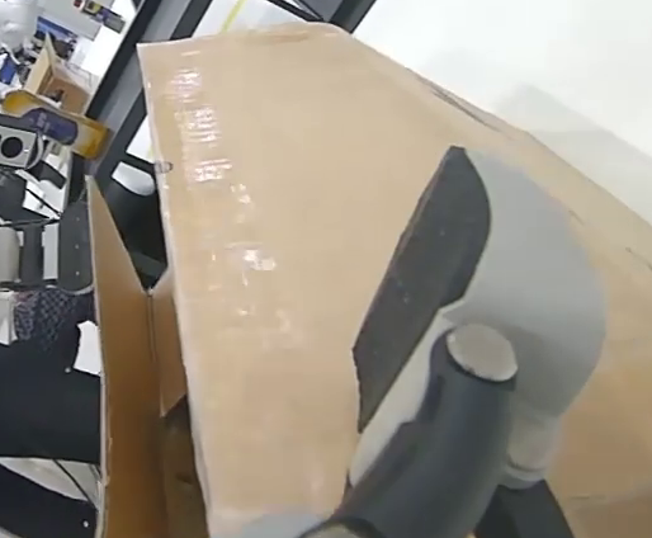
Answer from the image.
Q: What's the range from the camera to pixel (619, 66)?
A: 15.6 inches
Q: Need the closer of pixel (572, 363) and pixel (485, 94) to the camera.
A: pixel (572, 363)
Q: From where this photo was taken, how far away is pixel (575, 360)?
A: 3.5 inches
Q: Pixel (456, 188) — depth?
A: 3.8 inches
